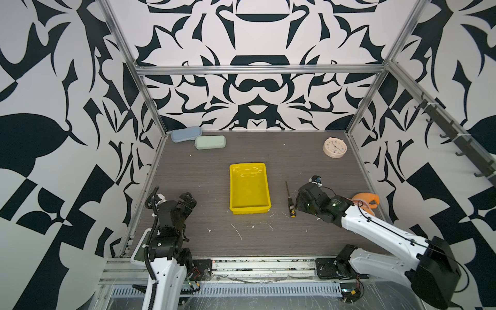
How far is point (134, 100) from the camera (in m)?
0.982
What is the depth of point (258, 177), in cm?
102.2
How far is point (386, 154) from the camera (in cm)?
95.6
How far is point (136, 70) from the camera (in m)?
0.937
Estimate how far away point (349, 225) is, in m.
0.543
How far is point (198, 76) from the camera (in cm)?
99.8
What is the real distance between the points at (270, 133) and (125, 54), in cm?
85.1
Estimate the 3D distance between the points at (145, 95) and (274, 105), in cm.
70.7
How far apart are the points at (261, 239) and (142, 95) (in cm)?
93.3
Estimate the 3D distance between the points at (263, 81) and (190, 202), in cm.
69.5
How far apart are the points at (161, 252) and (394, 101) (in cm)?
110.7
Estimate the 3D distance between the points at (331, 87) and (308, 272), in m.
0.889
